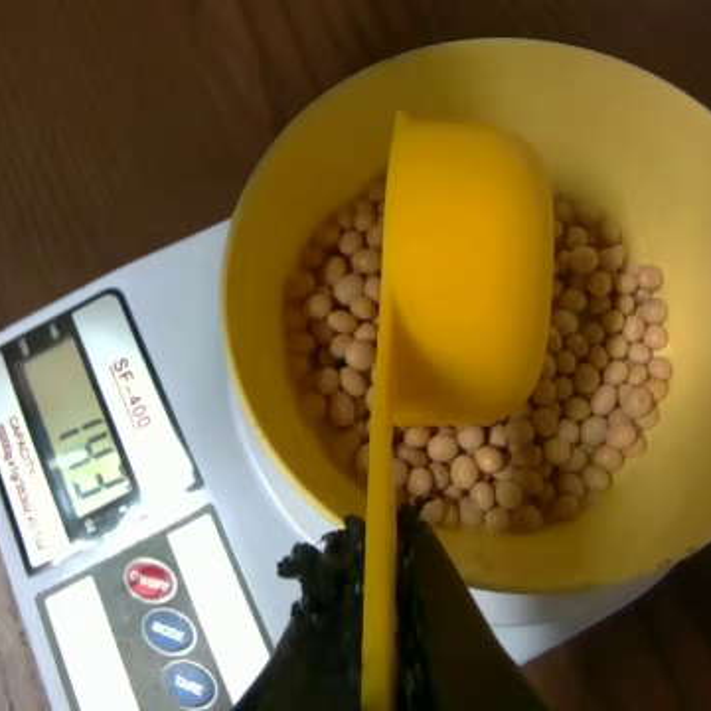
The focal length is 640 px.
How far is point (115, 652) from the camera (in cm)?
17.0
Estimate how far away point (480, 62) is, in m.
0.148
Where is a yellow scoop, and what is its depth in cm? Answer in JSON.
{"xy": [469, 230], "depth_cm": 11.1}
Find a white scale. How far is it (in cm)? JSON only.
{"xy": [147, 510], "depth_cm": 17.8}
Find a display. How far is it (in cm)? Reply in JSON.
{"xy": [85, 463], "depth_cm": 18.3}
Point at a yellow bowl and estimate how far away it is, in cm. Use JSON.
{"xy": [638, 149], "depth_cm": 14.9}
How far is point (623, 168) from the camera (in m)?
0.155
